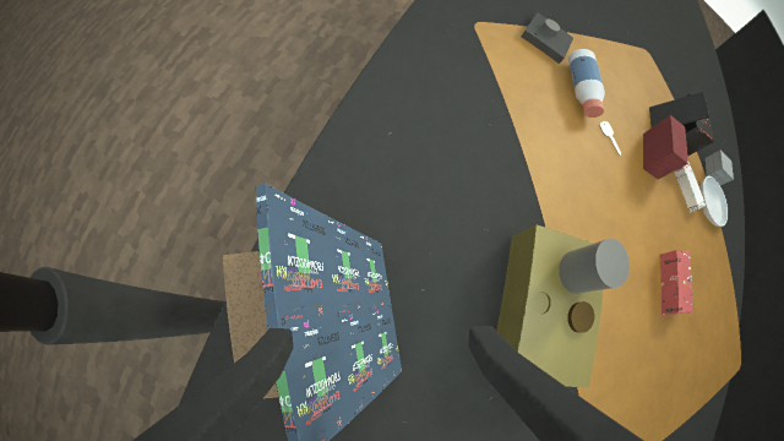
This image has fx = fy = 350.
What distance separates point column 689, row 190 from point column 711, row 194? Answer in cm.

10.8

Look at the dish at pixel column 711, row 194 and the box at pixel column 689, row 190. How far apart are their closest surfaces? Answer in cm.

1.9

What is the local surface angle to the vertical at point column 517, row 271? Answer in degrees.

0

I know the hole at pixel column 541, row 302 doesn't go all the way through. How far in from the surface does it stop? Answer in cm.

0.4

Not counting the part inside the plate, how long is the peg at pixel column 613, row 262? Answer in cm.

5.6

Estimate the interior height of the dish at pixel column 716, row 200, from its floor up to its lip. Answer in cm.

1.2

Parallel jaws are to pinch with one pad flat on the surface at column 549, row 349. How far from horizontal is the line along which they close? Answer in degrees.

90

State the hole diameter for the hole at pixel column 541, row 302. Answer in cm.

2.1

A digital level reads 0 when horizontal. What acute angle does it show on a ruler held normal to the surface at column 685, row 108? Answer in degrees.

24

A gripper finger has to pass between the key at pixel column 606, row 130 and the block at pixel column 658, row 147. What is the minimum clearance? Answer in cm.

5.3

